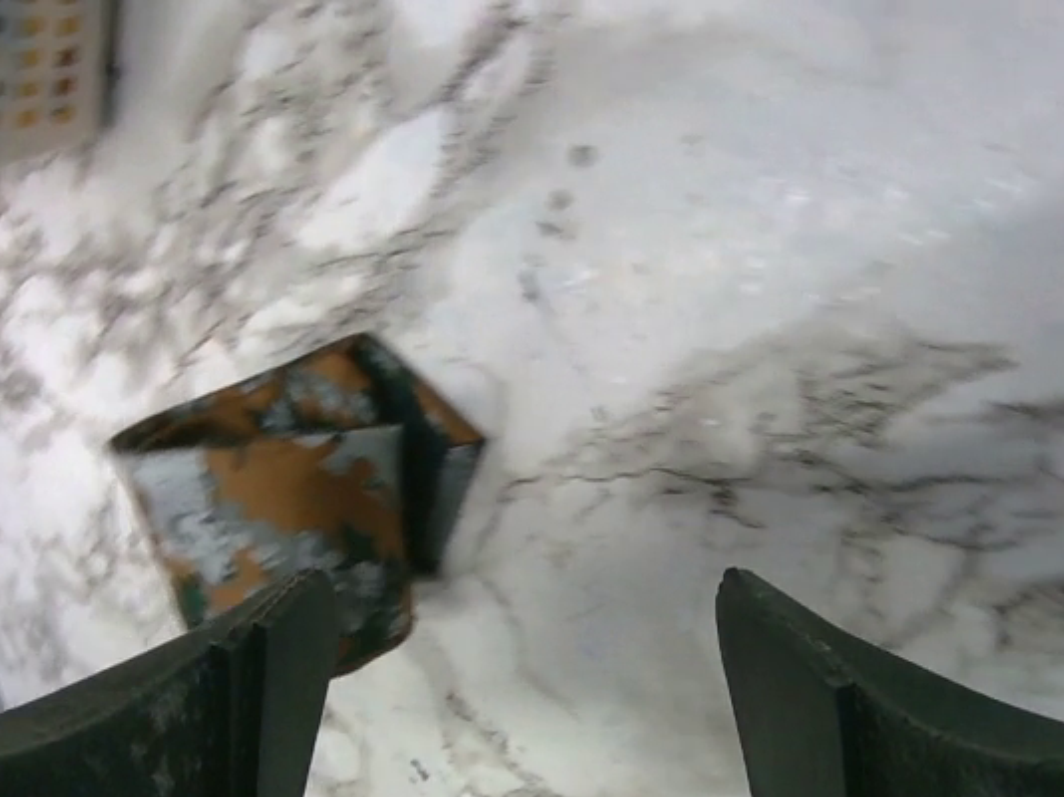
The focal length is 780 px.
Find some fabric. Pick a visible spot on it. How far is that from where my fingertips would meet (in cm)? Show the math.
Where the fingertips would meet: pixel (521, 586), depth ≈ 14.9 cm
Fabric: pixel (331, 463), depth ≈ 20.4 cm
Ahead = object depth - fingertip depth = 20.4 - 14.9 = 5.5 cm
Right of the fingertips ≈ -5.2 cm
Down from the fingertips ≈ -2.5 cm
Distance = sqrt(ahead^2 + right^2 + down^2) = sqrt(5.5^2 + (-5.2)^2 + (-2.5)^2) = 8.0 cm
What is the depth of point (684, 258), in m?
0.174
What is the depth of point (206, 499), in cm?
20.4
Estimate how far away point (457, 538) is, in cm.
24.9
